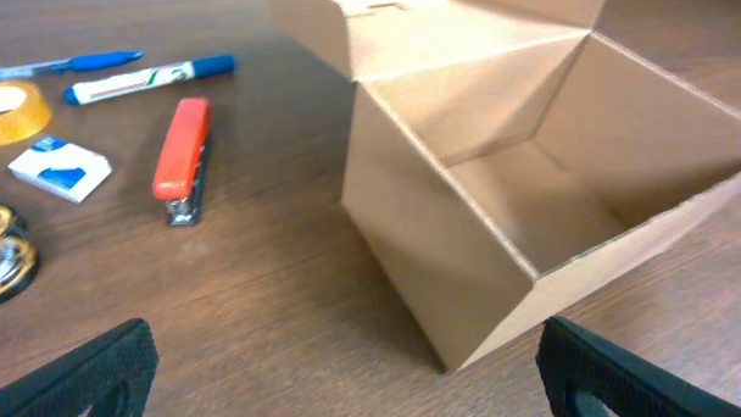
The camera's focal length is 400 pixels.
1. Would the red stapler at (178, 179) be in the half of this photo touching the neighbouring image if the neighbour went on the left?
Yes
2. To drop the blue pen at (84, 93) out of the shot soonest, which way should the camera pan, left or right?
Right
